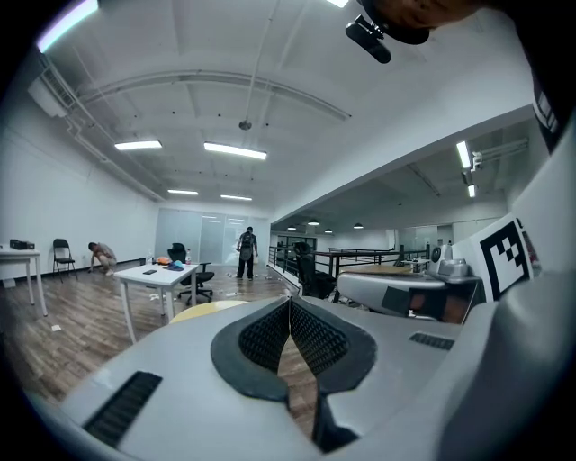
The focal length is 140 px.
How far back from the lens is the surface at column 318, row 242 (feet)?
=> 23.7 feet
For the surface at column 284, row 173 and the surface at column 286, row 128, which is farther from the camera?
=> The surface at column 284, row 173
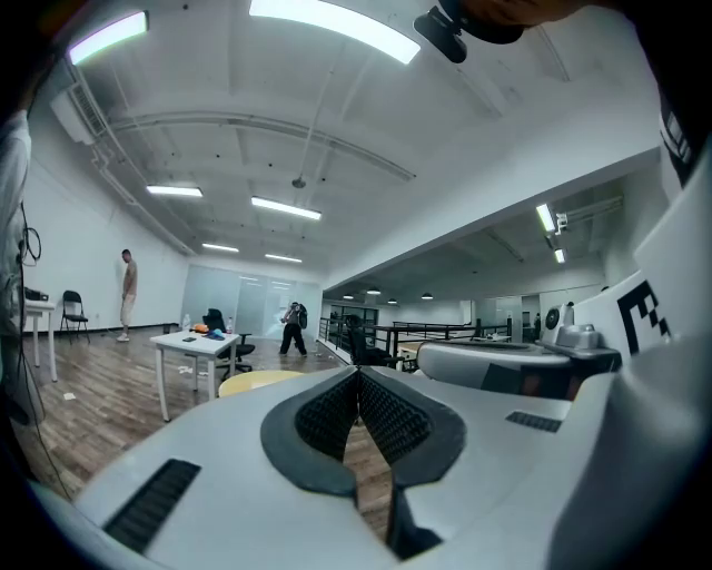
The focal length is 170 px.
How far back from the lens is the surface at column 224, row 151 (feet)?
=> 6.9 feet
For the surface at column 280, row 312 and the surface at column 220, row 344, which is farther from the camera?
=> The surface at column 280, row 312
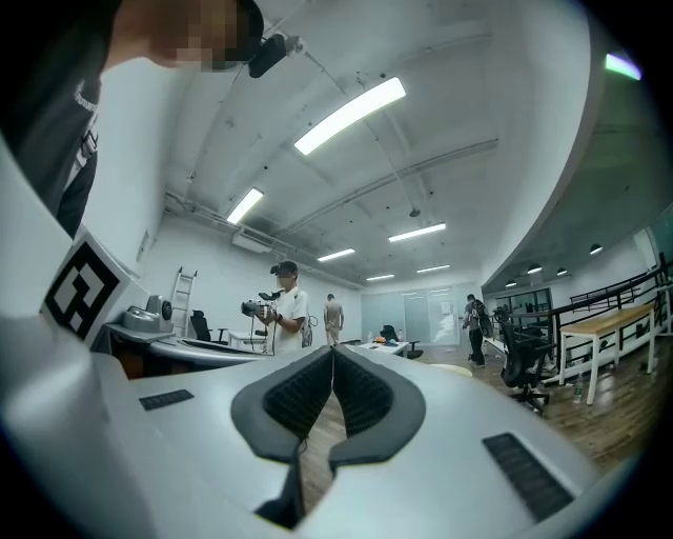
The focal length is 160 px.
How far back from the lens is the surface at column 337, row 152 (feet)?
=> 7.0 feet
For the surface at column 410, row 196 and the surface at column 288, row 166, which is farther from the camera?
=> The surface at column 410, row 196
